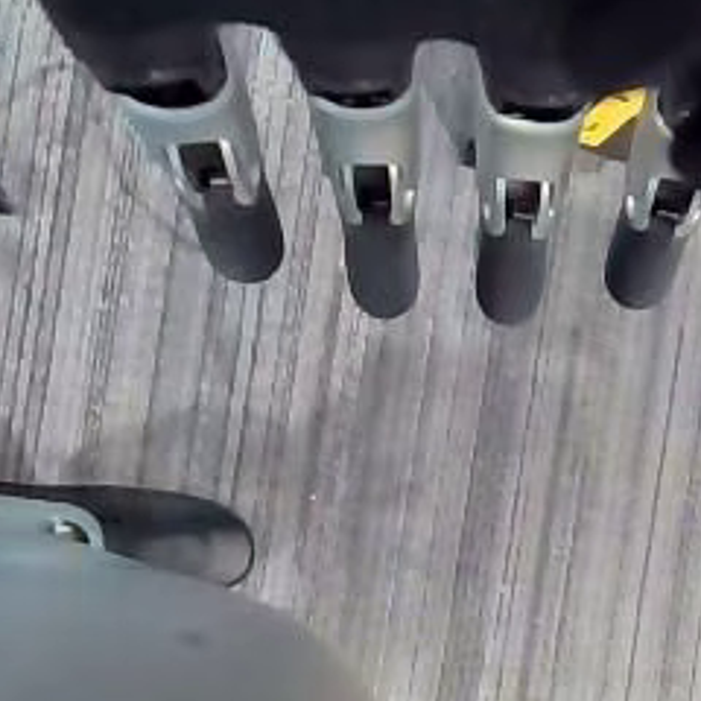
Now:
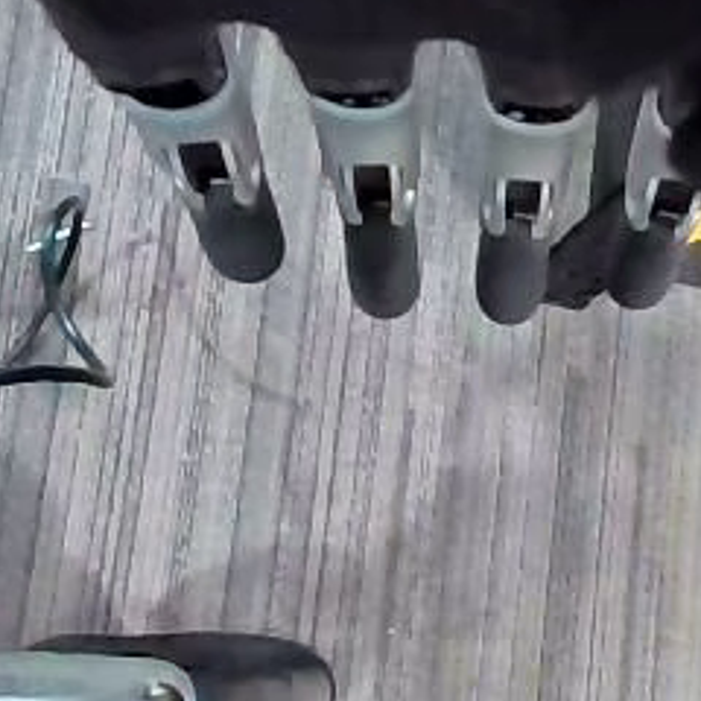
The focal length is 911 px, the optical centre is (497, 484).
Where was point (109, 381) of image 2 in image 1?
[18, 215]
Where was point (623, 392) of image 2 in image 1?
[560, 271]
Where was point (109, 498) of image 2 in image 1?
[19, 342]
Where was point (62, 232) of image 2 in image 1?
out of view
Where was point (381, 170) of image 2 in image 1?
on the gripper
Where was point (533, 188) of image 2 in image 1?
on the gripper
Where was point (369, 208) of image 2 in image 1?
on the gripper
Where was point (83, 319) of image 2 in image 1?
out of view
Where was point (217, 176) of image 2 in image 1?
on the gripper
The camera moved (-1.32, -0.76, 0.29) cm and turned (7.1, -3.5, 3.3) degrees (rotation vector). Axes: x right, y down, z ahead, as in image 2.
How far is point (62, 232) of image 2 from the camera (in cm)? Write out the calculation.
Match in image 1: out of view, so can't triangulate
Depth by eye ≈ 56.1 cm
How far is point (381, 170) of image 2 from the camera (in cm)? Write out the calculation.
Match in image 1: it moves with the camera, so can't triangulate
Depth by eye ≈ 15.0 cm
